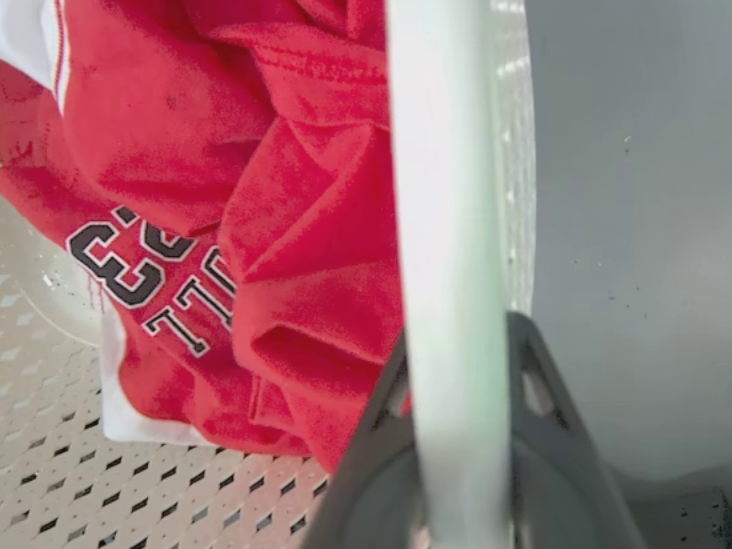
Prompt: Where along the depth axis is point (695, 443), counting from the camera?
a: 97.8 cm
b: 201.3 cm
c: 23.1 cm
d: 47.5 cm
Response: d

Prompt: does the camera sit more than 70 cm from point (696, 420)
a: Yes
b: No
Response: b

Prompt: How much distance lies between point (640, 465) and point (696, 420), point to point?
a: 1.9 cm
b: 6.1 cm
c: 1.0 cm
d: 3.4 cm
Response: b

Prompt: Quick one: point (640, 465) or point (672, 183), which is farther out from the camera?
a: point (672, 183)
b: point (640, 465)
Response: b

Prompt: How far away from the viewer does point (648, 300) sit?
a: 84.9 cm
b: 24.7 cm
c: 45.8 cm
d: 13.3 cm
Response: c

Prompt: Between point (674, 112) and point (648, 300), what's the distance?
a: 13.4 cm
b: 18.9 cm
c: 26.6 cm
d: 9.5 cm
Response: a

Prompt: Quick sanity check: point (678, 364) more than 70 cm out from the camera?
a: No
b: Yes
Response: a

